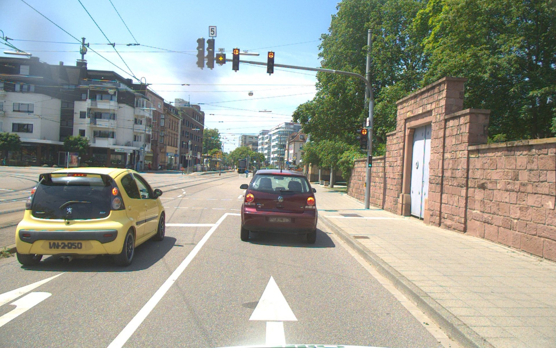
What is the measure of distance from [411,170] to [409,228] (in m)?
4.82

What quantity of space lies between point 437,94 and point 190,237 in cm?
798

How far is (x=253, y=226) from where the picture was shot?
9.46 m

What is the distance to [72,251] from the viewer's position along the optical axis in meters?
6.74

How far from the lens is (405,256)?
7753 mm

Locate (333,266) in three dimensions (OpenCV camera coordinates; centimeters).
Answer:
(82, 146, 755)

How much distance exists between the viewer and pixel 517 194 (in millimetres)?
8999

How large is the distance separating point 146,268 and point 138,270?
144 millimetres

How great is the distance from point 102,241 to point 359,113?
26051mm

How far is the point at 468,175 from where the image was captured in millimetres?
11092

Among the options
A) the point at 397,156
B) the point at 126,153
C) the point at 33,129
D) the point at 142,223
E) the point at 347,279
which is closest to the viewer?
the point at 347,279

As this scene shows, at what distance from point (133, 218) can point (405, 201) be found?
430 inches

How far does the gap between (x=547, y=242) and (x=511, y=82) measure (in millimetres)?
13930

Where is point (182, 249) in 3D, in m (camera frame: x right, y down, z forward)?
(-1.79, 1.35, 8.39)

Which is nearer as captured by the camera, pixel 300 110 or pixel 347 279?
pixel 347 279

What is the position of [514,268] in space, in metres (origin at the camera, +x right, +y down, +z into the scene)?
(3.44, 1.37, 6.94)

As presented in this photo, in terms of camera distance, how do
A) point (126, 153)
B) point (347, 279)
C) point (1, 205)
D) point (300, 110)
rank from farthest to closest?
1. point (126, 153)
2. point (300, 110)
3. point (1, 205)
4. point (347, 279)

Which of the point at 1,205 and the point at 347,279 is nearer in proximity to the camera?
the point at 347,279

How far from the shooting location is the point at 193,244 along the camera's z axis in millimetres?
9060

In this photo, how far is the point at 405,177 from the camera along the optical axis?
16.3m

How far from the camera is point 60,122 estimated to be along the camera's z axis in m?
74.1

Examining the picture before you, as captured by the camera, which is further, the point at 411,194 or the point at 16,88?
the point at 16,88

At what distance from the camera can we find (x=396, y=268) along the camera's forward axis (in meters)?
6.86
